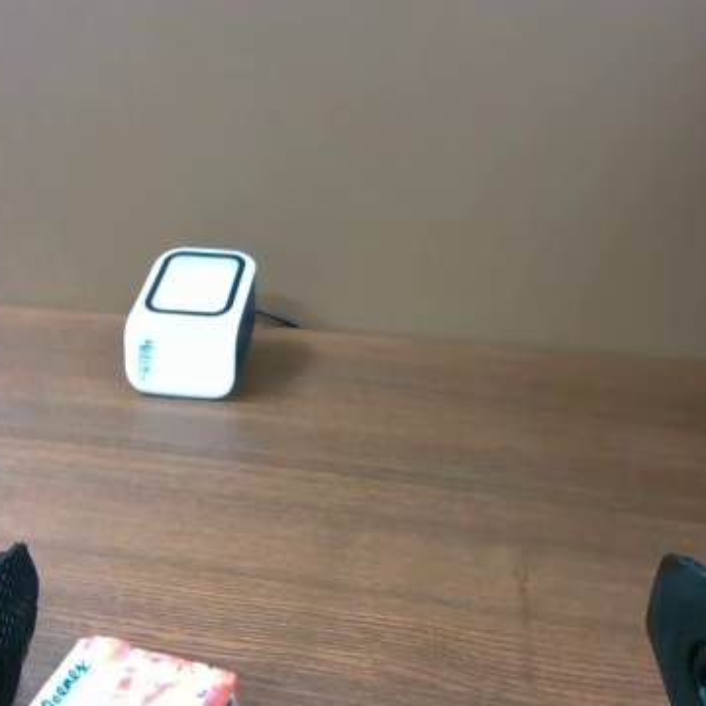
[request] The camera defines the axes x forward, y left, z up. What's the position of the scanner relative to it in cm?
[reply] (49.4, 11.5, 2.0)
